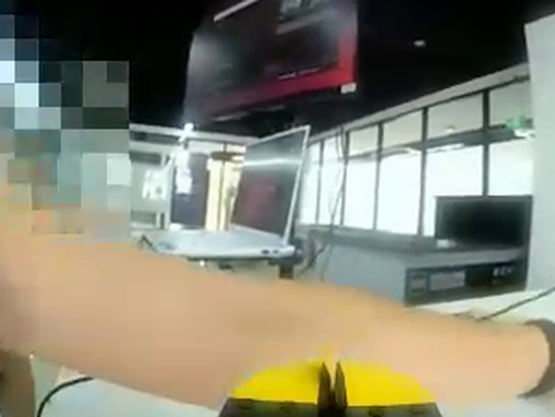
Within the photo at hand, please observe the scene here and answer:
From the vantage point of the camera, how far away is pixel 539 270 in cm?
228.4

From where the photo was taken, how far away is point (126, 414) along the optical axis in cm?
33.4

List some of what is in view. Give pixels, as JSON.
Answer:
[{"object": "laptop", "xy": [218, 240]}]

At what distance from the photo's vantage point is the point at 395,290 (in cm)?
226.8

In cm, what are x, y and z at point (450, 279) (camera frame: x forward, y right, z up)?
(233.4, 110.4, -48.1)

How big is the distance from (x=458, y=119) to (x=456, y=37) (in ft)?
3.914

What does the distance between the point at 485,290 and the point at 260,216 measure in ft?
7.244

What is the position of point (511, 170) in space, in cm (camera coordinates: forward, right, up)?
(328.8, 224.9, 33.4)

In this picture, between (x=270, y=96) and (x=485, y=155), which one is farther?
(x=485, y=155)

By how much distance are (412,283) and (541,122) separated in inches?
60.23

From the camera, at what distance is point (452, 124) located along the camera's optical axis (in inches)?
159.92

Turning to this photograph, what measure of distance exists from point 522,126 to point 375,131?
91.42 inches

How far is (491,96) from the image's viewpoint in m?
3.566

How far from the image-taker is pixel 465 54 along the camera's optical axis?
3.278 meters

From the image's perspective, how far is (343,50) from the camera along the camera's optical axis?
68.2 cm

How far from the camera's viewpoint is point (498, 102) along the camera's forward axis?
3.466 metres

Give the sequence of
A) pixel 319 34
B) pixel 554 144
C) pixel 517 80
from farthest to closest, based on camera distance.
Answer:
pixel 517 80 > pixel 554 144 > pixel 319 34

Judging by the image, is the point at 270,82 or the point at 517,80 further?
the point at 517,80
